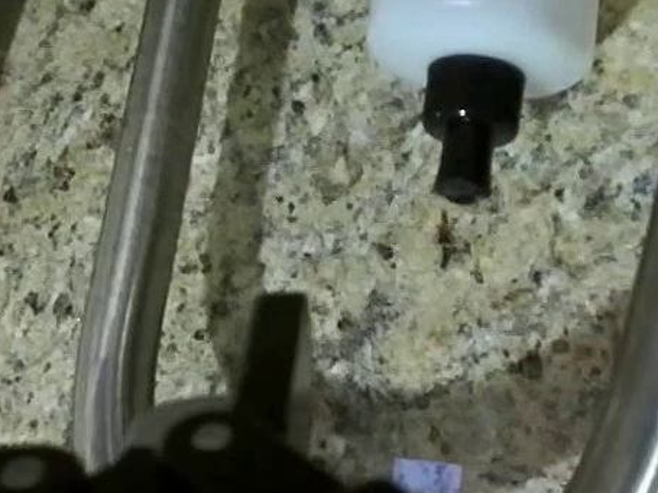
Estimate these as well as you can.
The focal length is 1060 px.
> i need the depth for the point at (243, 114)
39.8 centimeters
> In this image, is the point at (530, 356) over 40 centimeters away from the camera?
no
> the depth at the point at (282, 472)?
11.0 centimeters
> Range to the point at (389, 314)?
34.4 centimeters
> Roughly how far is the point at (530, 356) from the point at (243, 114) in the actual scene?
14.9 centimeters
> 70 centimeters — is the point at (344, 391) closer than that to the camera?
yes
